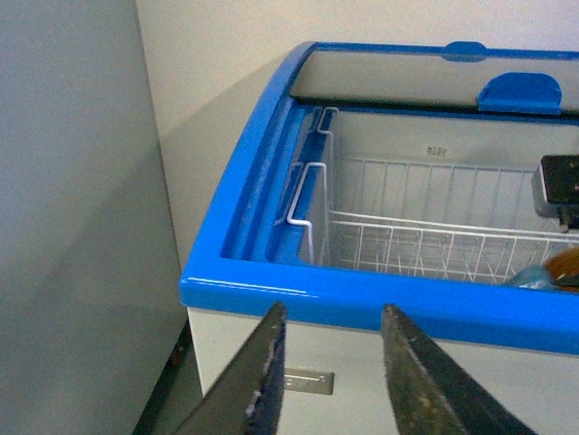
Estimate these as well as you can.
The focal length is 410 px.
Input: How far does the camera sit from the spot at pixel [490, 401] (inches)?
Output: 2.6in
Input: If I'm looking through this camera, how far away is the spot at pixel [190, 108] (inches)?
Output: 32.7in
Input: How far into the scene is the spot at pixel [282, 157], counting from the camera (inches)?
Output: 15.6in
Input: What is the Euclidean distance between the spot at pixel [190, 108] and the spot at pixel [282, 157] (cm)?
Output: 49.9cm
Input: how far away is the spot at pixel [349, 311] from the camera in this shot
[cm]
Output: 24.0cm
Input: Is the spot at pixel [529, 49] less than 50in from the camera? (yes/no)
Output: yes
